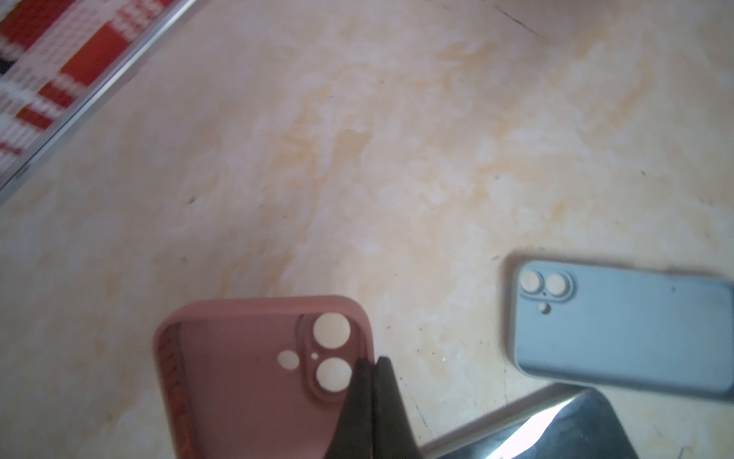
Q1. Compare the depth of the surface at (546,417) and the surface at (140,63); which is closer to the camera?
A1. the surface at (546,417)

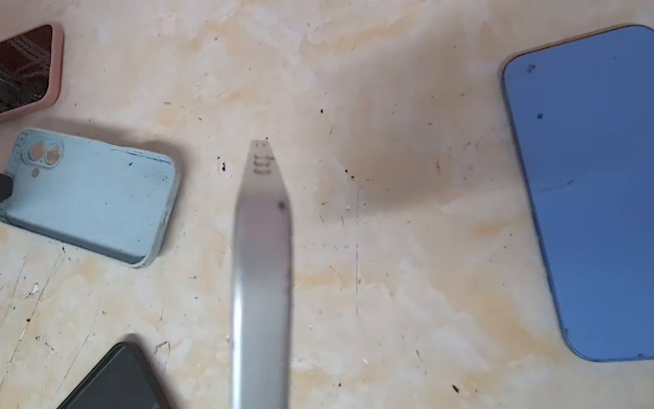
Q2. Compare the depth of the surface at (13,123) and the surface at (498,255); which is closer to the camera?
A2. the surface at (498,255)

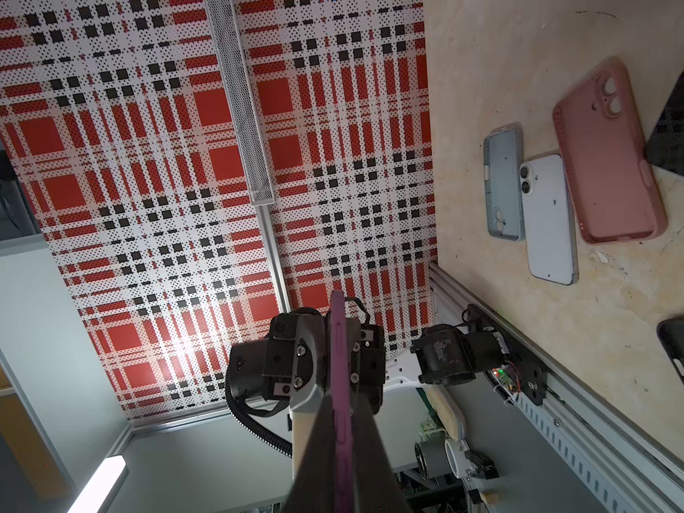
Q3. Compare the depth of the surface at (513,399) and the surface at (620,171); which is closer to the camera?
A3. the surface at (620,171)

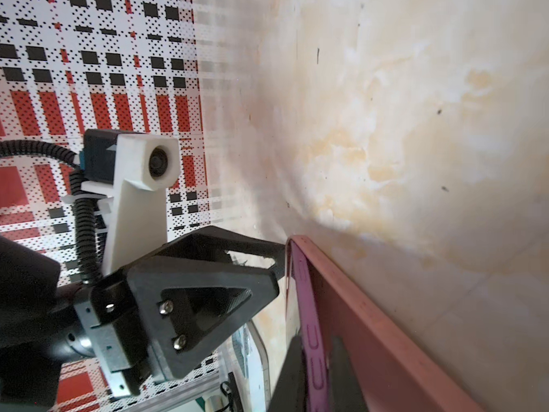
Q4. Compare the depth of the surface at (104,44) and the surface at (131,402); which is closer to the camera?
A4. the surface at (104,44)

